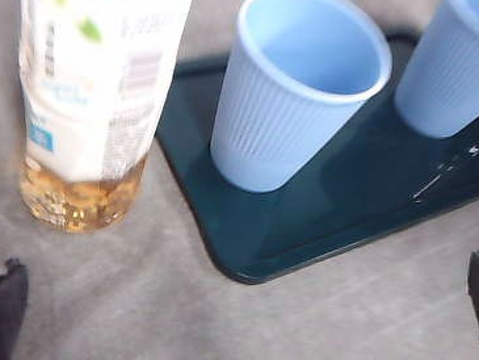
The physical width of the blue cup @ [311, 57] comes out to 7.4 cm.
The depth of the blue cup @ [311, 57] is 35.2 cm.
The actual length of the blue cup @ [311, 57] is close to 11.6 cm.
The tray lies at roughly 40.5 cm from the camera.
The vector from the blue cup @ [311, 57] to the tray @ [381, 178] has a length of 10.6 cm.
